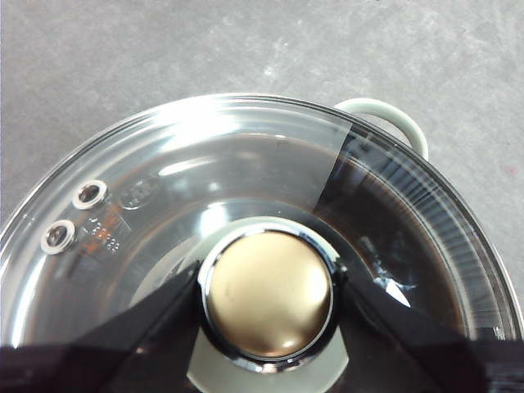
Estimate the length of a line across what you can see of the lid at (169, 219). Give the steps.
Physical span: about 23.0 cm
Edge pixels: (7, 222), (471, 215)
Apparent span = sqrt((471 - 7)^2 + (222 - 215)^2) = 464 px
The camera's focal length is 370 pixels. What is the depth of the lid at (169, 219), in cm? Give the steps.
Depth = focal length * physical span / apparent span = 370 * 23.0 / 464 = 18.3 cm
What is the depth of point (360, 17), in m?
0.452
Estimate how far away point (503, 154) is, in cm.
38.3
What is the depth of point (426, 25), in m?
0.455
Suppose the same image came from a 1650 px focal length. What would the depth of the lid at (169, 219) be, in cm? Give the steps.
Depth = focal length * physical span / apparent span = 1650 * 23.0 / 464 = 81.8 cm
